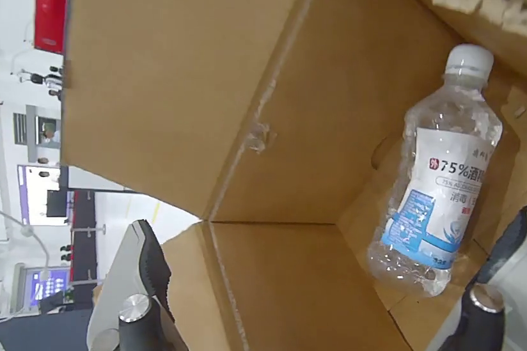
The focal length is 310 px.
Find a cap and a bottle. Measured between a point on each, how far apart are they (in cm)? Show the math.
Cap: pixel (468, 59), depth ≈ 18.6 cm
Bottle: pixel (451, 130), depth ≈ 18.7 cm
Difference across the image ≈ 4.6 cm
Depth difference = 18.7 - 18.6 = 0.1 cm
Straight-line distance = sqrt(difference across the image^2 + depth difference^2) = sqrt(4.6^2 + 0.1^2) = 4.6 cm
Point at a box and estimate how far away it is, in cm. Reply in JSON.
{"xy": [243, 78], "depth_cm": 19.7}
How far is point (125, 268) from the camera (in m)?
0.098
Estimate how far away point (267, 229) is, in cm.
29.5
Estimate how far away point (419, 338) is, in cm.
27.0
